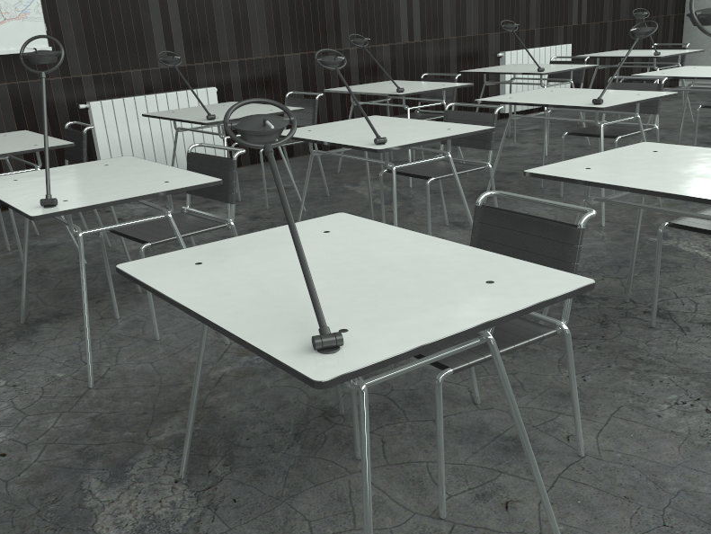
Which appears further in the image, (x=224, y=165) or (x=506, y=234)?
(x=224, y=165)

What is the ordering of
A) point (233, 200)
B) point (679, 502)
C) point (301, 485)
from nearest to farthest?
1. point (679, 502)
2. point (301, 485)
3. point (233, 200)

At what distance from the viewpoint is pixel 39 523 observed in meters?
2.07

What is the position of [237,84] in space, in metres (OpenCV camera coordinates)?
(-0.98, -1.52, 6.60)

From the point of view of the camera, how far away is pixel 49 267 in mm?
4268

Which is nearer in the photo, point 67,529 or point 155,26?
point 67,529

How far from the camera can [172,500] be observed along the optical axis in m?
2.14

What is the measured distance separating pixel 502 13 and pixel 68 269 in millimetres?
5690

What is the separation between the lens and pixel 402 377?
276cm

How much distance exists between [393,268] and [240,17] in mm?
5216

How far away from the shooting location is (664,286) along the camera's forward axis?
3.46 metres

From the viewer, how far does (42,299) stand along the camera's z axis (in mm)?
3759

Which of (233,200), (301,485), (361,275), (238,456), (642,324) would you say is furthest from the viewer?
(233,200)

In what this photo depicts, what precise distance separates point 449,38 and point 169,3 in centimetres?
296

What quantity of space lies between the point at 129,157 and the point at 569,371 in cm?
225

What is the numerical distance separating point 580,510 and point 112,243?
341cm

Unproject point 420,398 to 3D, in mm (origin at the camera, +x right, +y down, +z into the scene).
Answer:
(211, 430, 2604)

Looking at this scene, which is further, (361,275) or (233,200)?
(233,200)

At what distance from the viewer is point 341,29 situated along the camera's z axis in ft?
23.3

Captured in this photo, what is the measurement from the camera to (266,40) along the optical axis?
6.68 metres

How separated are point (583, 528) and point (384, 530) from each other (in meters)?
0.48

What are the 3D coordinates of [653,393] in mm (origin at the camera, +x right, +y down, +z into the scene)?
(945, 400, 2553)

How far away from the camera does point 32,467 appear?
2.32 meters
